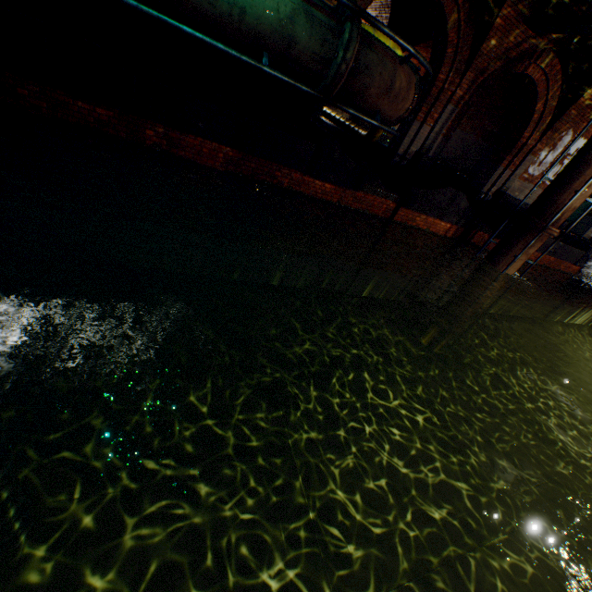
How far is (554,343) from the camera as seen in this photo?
17312 mm

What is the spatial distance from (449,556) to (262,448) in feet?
14.4

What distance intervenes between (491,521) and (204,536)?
21.9 feet

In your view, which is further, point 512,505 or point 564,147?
point 564,147

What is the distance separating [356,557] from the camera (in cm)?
548

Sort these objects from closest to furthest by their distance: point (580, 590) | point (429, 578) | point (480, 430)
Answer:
point (429, 578)
point (580, 590)
point (480, 430)

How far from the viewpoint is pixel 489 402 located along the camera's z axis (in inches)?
436

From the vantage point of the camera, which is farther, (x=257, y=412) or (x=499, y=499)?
(x=499, y=499)

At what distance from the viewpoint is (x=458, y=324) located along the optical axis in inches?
431

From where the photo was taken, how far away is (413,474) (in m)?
7.44

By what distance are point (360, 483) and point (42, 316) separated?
7.94m

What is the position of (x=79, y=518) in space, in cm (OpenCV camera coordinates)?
(-334, 343, 456)

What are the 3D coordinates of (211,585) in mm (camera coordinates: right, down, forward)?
(-1293, 4432, 4523)

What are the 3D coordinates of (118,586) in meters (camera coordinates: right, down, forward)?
(-2.51, 4.12, 4.19)

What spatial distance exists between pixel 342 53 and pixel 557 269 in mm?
15900

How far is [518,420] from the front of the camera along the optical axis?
10.8 meters

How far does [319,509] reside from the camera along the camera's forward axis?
19.1ft

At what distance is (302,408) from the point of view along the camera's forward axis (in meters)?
7.55

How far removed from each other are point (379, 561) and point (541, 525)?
16.4ft

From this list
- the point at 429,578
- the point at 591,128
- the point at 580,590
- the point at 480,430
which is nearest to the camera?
the point at 429,578

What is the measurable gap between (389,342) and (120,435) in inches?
342

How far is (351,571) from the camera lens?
5.25 m
